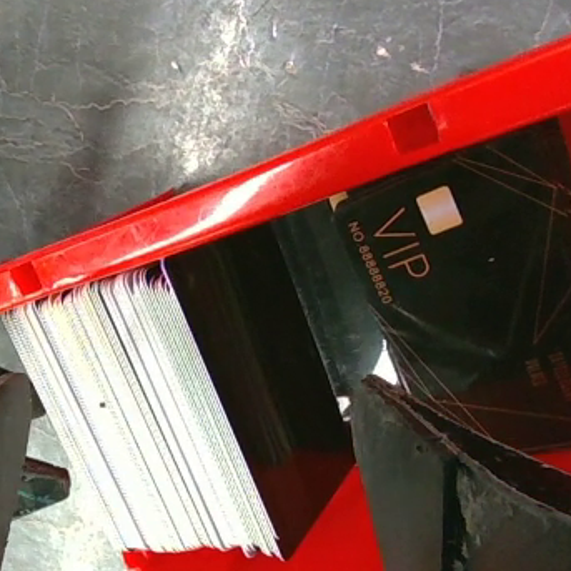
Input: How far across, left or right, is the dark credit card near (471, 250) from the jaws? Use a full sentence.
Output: Lining my fingers up with the dark credit card near (471, 250) takes a sideways move of 75 mm right.
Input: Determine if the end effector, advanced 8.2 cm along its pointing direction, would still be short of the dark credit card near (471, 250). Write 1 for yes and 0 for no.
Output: 0
